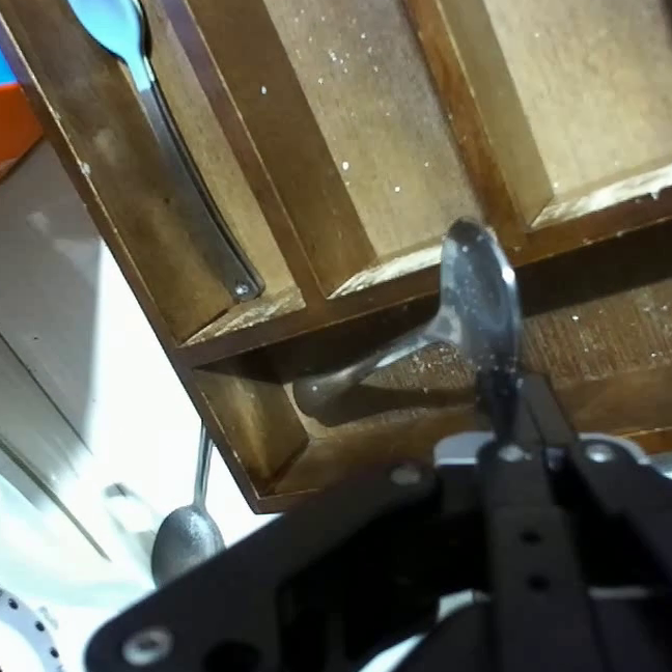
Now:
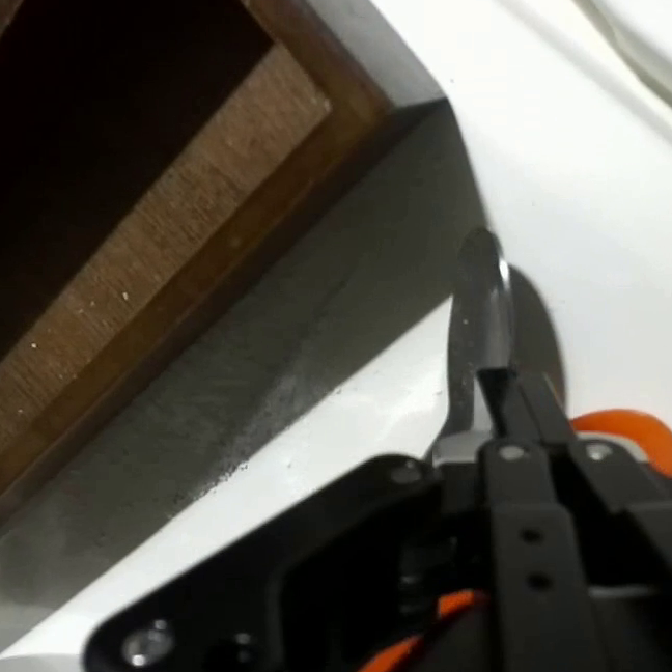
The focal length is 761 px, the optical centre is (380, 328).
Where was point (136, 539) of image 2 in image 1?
hidden
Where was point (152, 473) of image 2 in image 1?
hidden
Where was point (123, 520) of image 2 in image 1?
hidden
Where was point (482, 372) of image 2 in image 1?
moved
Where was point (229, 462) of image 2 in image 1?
out of view
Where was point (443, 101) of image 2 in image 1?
out of view
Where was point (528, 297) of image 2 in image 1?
out of view
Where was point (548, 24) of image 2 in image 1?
out of view
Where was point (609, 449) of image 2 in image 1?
on the gripper
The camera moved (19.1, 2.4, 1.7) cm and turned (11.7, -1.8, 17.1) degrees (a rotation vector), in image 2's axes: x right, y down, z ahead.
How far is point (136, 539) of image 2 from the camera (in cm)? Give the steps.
Match in image 1: hidden, so can't triangulate
Estimated depth ≈ 26.8 cm
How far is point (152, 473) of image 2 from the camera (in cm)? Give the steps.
Match in image 1: hidden, so can't triangulate
Estimated depth ≈ 25.6 cm
